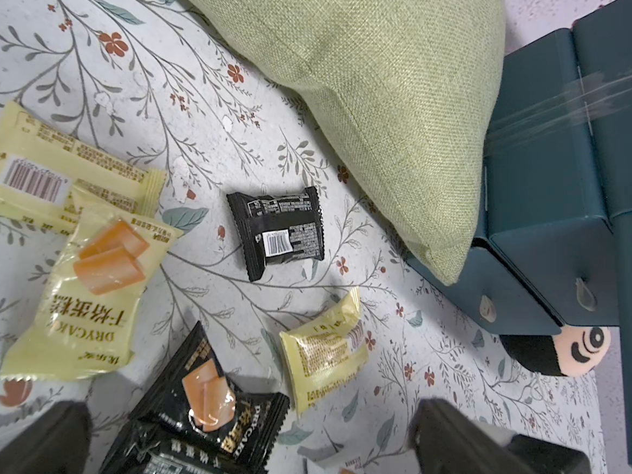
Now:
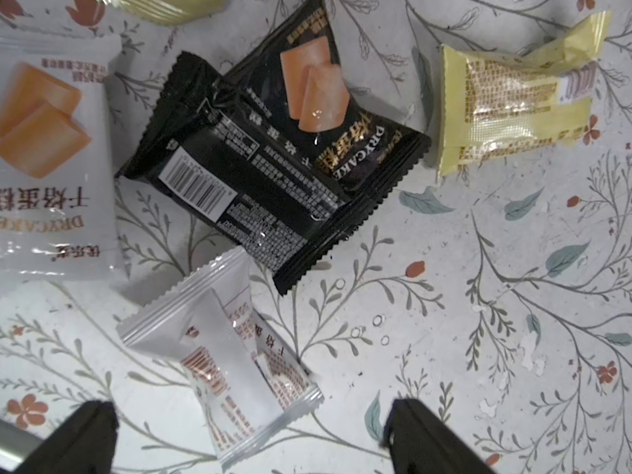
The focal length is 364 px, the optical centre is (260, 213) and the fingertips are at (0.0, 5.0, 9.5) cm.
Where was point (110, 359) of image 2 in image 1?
out of view
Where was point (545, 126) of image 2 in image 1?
[349, 367]
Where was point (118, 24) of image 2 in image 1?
[44, 393]
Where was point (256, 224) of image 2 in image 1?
out of view
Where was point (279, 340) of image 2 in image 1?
out of view
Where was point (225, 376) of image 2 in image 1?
out of view
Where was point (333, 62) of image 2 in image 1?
[219, 375]
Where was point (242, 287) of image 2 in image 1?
out of view
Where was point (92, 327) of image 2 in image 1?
out of view
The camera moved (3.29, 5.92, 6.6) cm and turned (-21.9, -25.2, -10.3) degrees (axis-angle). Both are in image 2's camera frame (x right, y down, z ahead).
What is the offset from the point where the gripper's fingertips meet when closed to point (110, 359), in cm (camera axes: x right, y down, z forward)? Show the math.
Same point in image 1: out of view, so can't triangulate
Estimated depth: about 15.2 cm
Right of the camera: about -6.3 cm
Down from the camera: about 5.7 cm
From the fingertips = (right, down, depth) - fingertips = (-6.3, 5.7, 15.2) - (0.0, 5.0, 9.5) = (-6.3, 0.7, 5.7) cm
Between the fingers? no
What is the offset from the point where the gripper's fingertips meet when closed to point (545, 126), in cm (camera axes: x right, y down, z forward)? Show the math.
Same point in image 1: (349, 367)
Lens distortion: small, but non-square pixels can throw off triangulation
Estimated depth: about 15.7 cm
Right of the camera: about 12.4 cm
Down from the camera: about -3.5 cm
From the fingertips = (right, down, depth) - fingertips = (12.4, -3.5, 15.7) - (0.0, 5.0, 9.5) = (12.4, -8.5, 6.2) cm
Between the fingers? no
